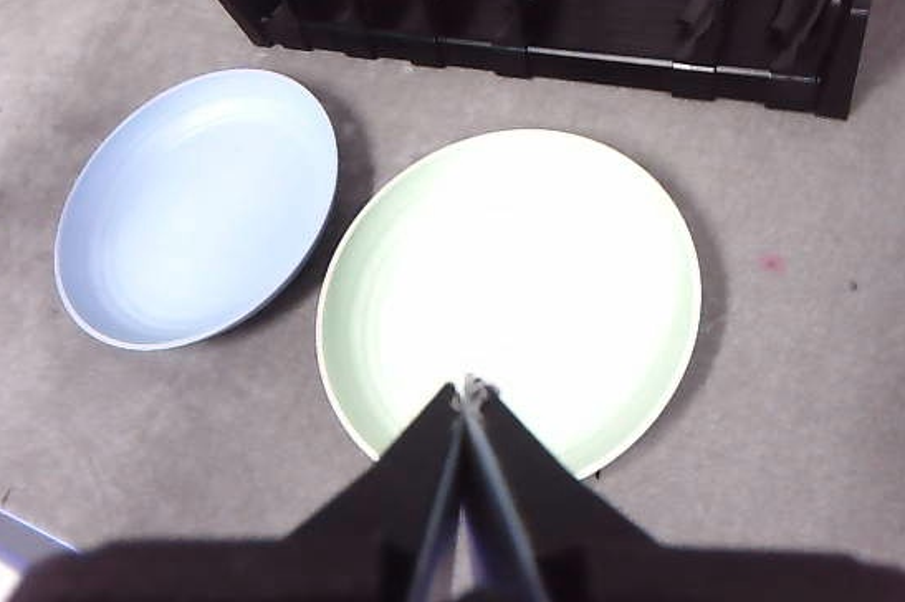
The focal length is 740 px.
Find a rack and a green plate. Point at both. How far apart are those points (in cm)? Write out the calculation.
Rack: at (745, 9), depth ≈ 42.5 cm
Green plate: at (523, 262), depth ≈ 41.0 cm
Offset in the image plane ≈ 19.1 cm
Depth offset = 42.5 - 41.0 = 1.5 cm
Straight-line distance = sqrt(offset in the image plane^2 + depth offset^2) = sqrt(19.1^2 + 1.5^2) = 19.2 cm
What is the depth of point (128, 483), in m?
0.422
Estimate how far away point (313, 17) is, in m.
0.508
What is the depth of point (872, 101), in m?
0.389
